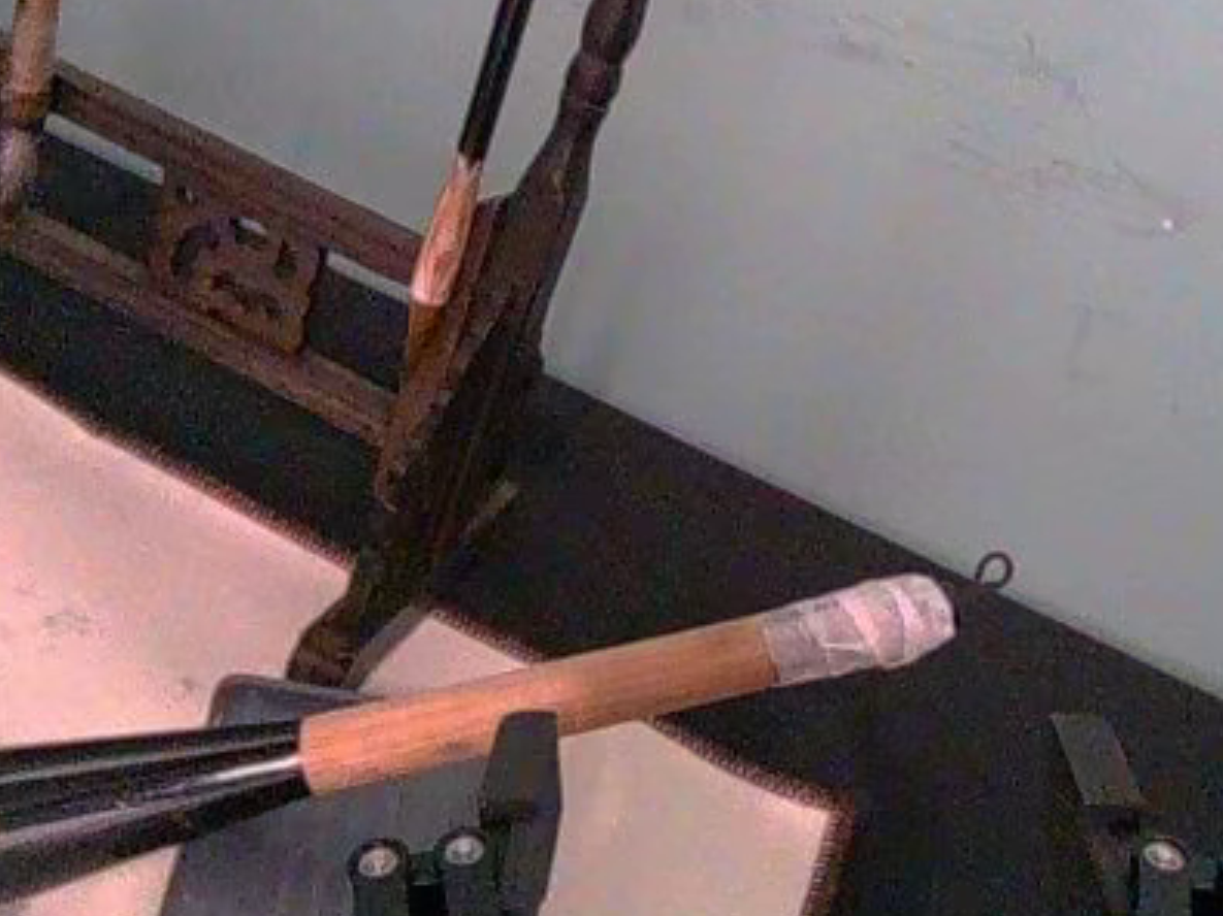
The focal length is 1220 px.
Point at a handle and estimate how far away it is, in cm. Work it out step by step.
Position in the image: (874, 626)
Opposite edges: (302, 752), (952, 609)
Size in pixels = √((952 − 302)² + (752 − 609)²) = 666 px
True size ≈ 11.5 cm
Depth = focal length × true size ÷ size in pixels = 1220 × 11.5 ÷ 666 = 21.1 cm
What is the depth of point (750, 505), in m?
0.460
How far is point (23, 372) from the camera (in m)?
0.368
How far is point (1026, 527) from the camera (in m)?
0.465
